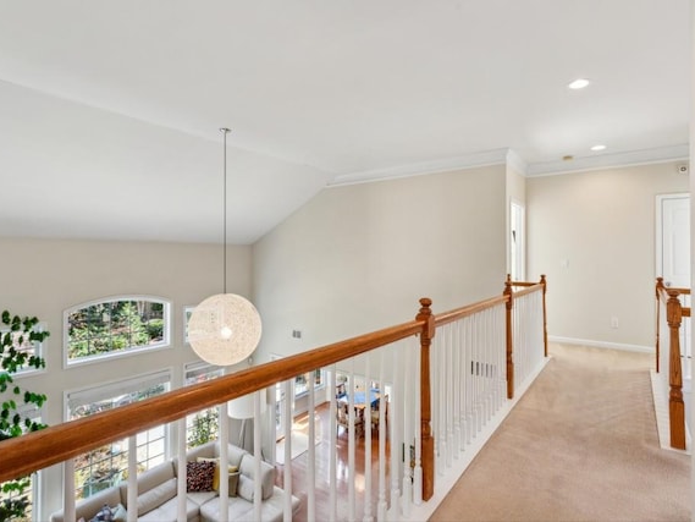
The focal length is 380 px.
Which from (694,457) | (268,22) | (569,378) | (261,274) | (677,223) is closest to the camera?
(694,457)

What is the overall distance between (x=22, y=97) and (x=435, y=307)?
4.54 meters

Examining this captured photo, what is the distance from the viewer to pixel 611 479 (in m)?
2.12

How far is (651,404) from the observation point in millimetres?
3100

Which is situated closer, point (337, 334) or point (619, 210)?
point (619, 210)

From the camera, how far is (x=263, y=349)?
23.6ft

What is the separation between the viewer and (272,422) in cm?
116

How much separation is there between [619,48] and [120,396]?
22.4ft

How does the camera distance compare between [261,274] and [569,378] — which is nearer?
[569,378]

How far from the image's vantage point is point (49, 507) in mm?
4634

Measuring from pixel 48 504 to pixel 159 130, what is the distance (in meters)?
4.63

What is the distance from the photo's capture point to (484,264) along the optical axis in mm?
4505

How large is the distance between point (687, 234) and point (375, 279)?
3.84 meters

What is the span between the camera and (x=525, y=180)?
17.9 ft

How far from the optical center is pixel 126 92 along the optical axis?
113 inches

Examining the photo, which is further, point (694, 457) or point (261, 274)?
point (261, 274)

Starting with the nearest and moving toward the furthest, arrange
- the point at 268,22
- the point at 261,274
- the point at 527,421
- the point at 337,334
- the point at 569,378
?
the point at 268,22, the point at 527,421, the point at 569,378, the point at 337,334, the point at 261,274

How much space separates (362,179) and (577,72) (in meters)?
3.32

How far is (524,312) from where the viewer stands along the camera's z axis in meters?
3.71

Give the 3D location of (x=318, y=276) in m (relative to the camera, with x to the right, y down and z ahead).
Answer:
(-0.48, 0.26, 6.26)

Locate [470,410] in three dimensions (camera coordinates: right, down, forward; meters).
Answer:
(0.85, 1.02, 2.59)

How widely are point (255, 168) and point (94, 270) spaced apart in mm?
2669

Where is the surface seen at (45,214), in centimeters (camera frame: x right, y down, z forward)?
(-342, -53, 437)
